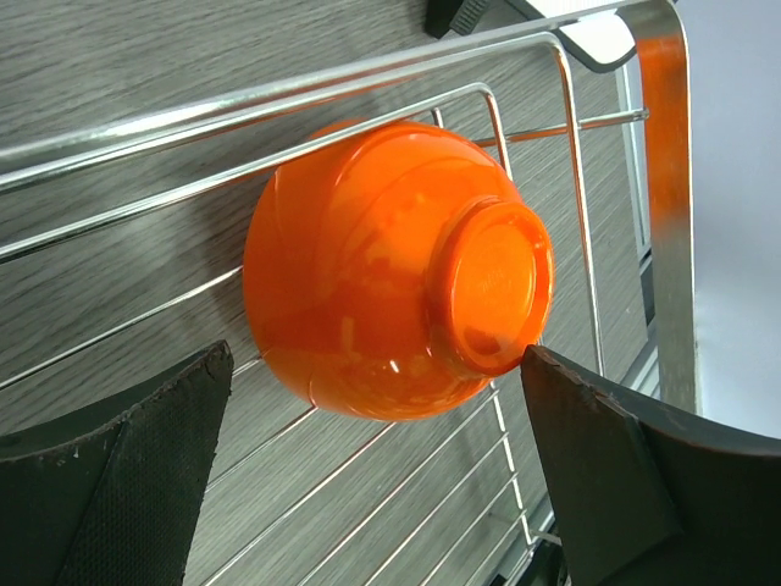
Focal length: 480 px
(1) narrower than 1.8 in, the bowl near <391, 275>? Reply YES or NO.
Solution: NO
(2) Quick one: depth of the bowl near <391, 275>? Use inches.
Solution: It's roughly 4.9 in from the lens.
